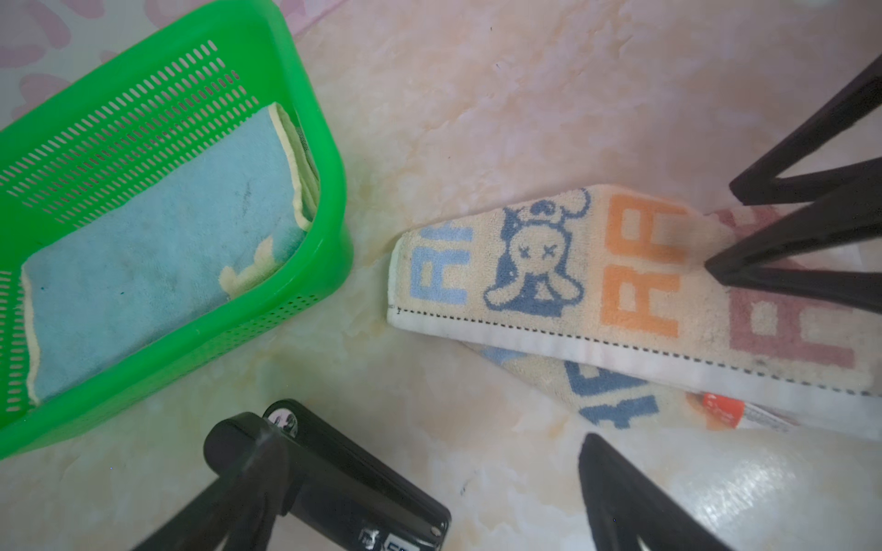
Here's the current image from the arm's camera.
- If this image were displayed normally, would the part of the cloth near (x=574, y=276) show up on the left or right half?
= right
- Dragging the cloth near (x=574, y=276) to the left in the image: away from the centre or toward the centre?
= toward the centre
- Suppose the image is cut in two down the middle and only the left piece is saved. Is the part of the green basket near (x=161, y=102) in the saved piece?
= yes
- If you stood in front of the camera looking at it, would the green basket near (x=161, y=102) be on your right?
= yes
